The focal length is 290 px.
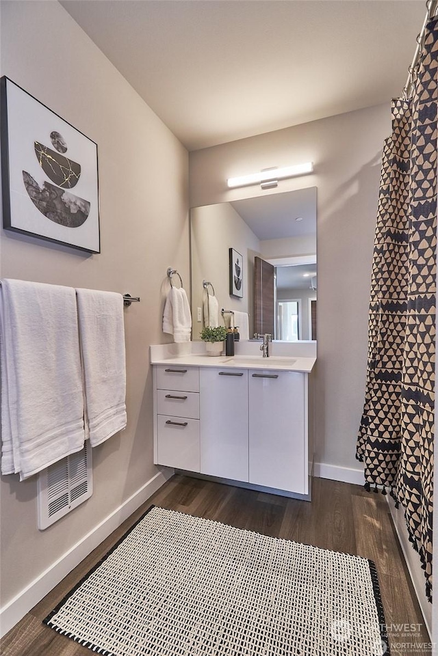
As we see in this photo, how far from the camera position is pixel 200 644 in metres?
1.01

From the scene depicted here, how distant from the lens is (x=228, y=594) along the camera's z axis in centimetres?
119

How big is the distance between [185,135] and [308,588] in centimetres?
279

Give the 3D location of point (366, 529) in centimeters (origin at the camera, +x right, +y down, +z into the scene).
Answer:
(78, 107, 155)

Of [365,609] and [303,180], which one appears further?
[303,180]

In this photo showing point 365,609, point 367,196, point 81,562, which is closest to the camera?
point 365,609

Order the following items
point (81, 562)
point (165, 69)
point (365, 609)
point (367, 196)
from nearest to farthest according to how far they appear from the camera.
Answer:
1. point (365, 609)
2. point (81, 562)
3. point (165, 69)
4. point (367, 196)

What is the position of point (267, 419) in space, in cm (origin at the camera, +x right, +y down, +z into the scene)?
(27, 52, 165)

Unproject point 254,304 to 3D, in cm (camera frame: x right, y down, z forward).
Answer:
(28, -18, 229)

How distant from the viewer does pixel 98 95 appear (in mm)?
1513

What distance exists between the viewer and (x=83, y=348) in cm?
131

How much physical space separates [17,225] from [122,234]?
637 mm

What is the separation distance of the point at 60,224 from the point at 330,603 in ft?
6.23

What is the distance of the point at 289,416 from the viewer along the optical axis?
160 centimetres

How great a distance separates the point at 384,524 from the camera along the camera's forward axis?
5.19 feet

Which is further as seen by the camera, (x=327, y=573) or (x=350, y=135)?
(x=350, y=135)

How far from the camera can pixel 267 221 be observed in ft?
7.32

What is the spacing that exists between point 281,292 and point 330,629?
179 cm

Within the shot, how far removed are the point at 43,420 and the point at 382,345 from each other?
57.1 inches

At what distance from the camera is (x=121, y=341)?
1535mm

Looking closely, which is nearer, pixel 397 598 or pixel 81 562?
pixel 397 598

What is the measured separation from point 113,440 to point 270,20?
2.23 meters

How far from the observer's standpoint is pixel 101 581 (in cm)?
125
